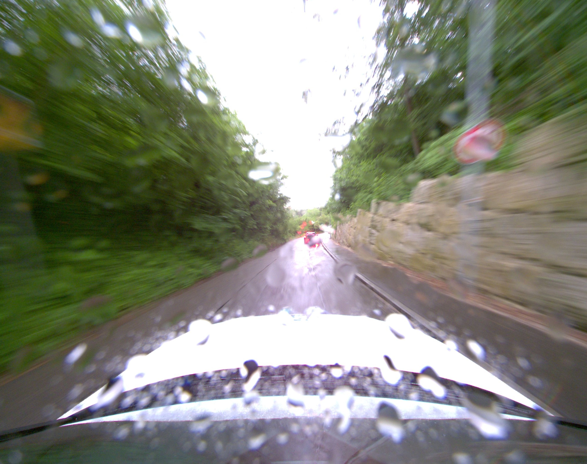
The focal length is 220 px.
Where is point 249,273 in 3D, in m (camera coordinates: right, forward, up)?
(-1.80, 8.18, -1.56)

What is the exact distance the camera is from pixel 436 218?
19.3 feet

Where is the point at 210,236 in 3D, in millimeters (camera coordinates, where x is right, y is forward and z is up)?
(-3253, 8156, -217)

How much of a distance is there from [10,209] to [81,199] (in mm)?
1778

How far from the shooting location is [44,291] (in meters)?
3.32

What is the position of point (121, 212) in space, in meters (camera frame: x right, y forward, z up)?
(-4.92, 6.15, 0.49)

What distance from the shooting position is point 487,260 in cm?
418

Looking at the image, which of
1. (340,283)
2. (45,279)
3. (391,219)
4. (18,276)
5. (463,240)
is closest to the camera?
(18,276)

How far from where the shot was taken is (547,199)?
10.7 ft

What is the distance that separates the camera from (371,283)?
5.91m

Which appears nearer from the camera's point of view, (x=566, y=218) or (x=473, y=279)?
(x=566, y=218)

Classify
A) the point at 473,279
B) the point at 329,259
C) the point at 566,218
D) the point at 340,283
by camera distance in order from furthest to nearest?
the point at 329,259
the point at 340,283
the point at 473,279
the point at 566,218

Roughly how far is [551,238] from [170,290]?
7239mm

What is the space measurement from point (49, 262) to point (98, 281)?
2.59 feet

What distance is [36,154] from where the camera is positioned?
10.3ft

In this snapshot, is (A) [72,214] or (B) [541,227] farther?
(A) [72,214]

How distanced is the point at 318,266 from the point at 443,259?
5.09m

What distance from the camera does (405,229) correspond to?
7577 millimetres

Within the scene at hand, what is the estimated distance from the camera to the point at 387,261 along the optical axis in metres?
8.86

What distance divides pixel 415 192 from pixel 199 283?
7.28m

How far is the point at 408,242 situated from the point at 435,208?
5.54ft

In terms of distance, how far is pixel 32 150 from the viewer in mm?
3045
